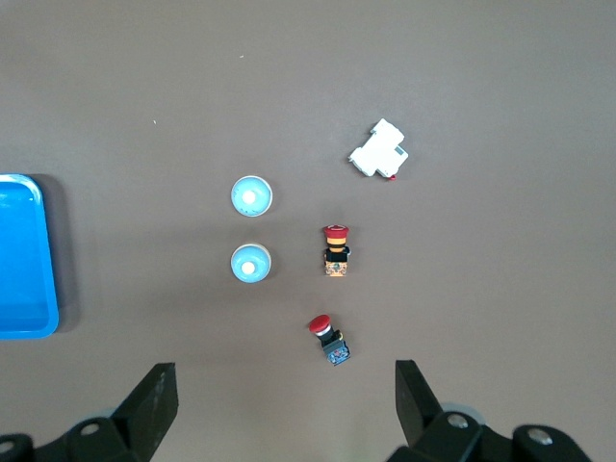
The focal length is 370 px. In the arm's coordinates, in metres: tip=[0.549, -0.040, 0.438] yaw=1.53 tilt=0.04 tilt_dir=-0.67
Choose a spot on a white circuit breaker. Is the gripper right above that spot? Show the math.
White circuit breaker: pixel (377, 151)
Spot straight below the gripper: (306, 230)
Error right in the picture: about 0.106 m
Error up in the picture: about 0.120 m
Picture right, in the arm's axes = (cos(yaw), sin(yaw)) = (cos(1.53), sin(1.53)) = (0.041, 0.999)
Picture up, in the arm's axes = (-sin(yaw), cos(yaw)) = (-0.999, 0.041)
Move = error right * picture right + error up * picture up = 0.106 * (0.041, 0.999) + 0.120 * (-0.999, 0.041) = (-0.116, 0.111) m
Target = tip + move = (0.549, -0.040) + (-0.116, 0.111) = (0.433, 0.071) m
Distance to move = sqrt((-0.116)^2 + 0.111^2) = 0.161 m
Lined up (within 0.02 m)? 0.161 >= 0.02, so no
